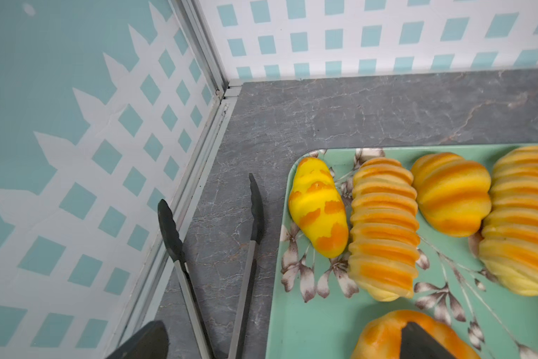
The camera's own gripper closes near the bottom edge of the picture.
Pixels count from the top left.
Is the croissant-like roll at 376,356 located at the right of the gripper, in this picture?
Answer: Yes.
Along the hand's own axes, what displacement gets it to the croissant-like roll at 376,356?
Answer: The TCP reaches the croissant-like roll at 376,356 after a tool-frame translation of 3.2 in to the right, 4.2 in down and 2.4 in forward.
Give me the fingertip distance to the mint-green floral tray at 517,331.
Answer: The mint-green floral tray at 517,331 is 9.4 in away.
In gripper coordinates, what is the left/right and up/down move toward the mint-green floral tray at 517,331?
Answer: You'd move 8.1 in to the right and 3.8 in down.
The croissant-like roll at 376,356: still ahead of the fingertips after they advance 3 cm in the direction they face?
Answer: Yes.
